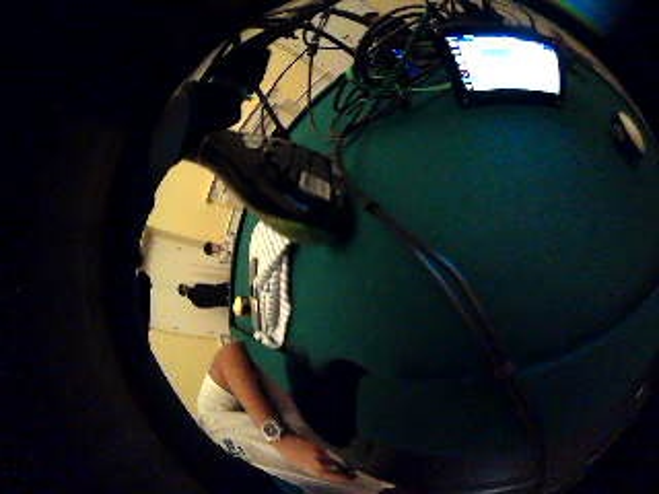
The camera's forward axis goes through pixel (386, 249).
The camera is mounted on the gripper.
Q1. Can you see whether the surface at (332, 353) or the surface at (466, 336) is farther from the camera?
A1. The surface at (332, 353), I'd say.

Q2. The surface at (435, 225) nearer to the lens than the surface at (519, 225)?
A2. No

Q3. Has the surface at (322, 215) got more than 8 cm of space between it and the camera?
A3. Yes

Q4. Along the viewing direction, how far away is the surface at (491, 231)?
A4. Depth: 10.5 cm.

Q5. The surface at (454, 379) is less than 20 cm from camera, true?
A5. Yes

